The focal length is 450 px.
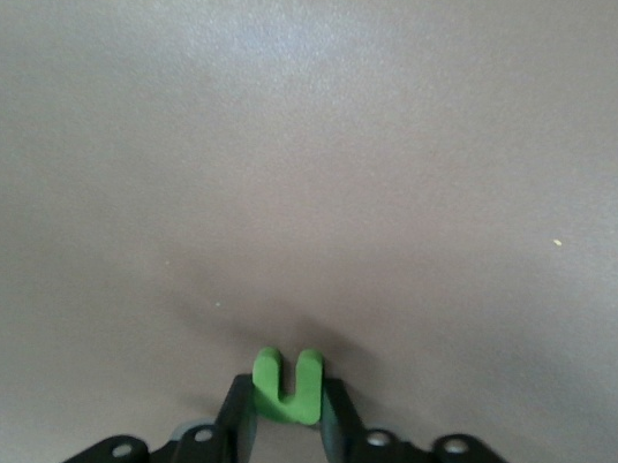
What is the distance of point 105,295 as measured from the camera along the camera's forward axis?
15.9 cm

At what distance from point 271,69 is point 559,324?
0.12m

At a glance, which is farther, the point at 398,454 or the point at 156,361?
the point at 156,361

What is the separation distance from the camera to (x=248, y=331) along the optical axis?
0.15 meters

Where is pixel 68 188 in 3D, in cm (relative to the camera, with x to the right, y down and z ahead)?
(-8.3, -1.5, 15.6)

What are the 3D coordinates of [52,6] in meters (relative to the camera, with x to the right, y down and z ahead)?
(-0.084, -0.074, 0.150)

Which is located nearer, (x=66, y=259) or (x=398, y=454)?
(x=398, y=454)

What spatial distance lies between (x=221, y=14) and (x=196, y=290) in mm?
91

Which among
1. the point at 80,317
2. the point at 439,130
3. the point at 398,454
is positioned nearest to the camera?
the point at 398,454

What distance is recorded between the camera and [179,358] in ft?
0.52

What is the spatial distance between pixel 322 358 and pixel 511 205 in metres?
0.08

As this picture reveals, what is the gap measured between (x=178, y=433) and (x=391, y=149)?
0.12 m

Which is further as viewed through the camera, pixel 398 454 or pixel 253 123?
pixel 253 123

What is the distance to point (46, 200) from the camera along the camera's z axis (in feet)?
0.52

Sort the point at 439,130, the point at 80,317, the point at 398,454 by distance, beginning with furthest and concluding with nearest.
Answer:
the point at 80,317 > the point at 439,130 > the point at 398,454

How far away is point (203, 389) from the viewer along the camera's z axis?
0.16 m

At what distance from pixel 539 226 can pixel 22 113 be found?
6.93 inches

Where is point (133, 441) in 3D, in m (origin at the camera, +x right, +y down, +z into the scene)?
(-0.045, 0.054, 0.114)

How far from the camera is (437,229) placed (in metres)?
0.14

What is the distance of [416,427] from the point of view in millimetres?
151

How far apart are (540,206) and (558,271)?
2.2cm

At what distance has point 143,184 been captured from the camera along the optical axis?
0.15 metres

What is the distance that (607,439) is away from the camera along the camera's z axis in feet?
0.47
